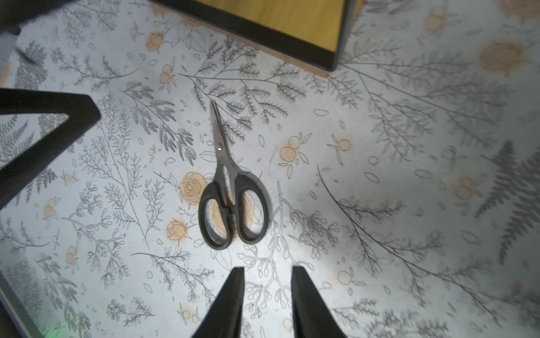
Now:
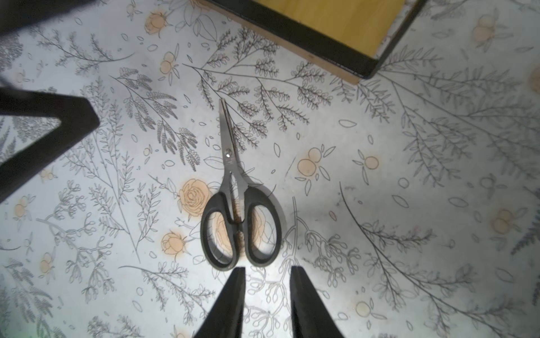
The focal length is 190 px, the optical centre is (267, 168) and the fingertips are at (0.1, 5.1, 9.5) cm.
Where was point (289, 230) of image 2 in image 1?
[275, 211]
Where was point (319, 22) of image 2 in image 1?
[289, 27]
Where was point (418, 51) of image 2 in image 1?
[379, 43]
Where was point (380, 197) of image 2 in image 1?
[354, 175]
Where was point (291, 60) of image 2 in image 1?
[269, 62]
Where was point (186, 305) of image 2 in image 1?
[189, 284]
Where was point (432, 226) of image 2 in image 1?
[402, 197]
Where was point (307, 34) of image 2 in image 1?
[280, 38]
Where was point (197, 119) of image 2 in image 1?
[193, 120]
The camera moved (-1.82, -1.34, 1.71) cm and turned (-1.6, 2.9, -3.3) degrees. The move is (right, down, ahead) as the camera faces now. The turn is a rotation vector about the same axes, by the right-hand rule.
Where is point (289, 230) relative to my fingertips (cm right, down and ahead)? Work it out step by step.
Same point in image 1: (275, 211)
Lens distortion: small
Corrected for the turn = (275, 211) rotated by (1.6, -2.9, 3.3) degrees = (263, 206)
Parallax in x = 263 − 289 = -26 px
Pixels from centre = 263 − 267 = -4 px
Depth = (focal length × move right − pixels from centre × move ahead) ÷ parallax = (190 × (-1.82) − (-4) × 1.71) ÷ (-26) = (-345.8 − (-6.84)) ÷ (-26) = -338.96 ÷ (-26) = 13.0 cm
Right of the camera ≈ 1.5 cm
Down from the camera ≈ 3.9 cm
Offset = (right, down, depth) − fingertips = (1.5, 3.9, 13.0) − (0.1, 5.1, 9.5) = (1.4, -1.2, 3.5) cm
Is that point where the fingertips would close? no
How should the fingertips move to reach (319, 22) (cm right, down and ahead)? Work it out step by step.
Same point in image 1: (289, 27)
Lens distortion: small
Corrected for the turn = (289, 27) rotated by (1.6, -2.9, 3.3) degrees = (288, 21)
Parallax in x = 288 − 319 = -31 px
Pixels from centre = 288 − 267 = 21 px
Depth = (focal length × move right − pixels from centre × move ahead) ÷ parallax = (190 × (-1.82) − 21 × 1.71) ÷ (-31) = (-345.8 − 35.91) ÷ (-31) = -381.71 ÷ (-31) = 12.3 cm
Right of the camera ≈ 3.4 cm
Down from the camera ≈ -8.8 cm
Offset = (right, down, depth) − fingertips = (3.4, -8.8, 12.3) − (0.1, 5.1, 9.5) = (3.3, -13.9, 2.8) cm
Is that point where the fingertips would close? no
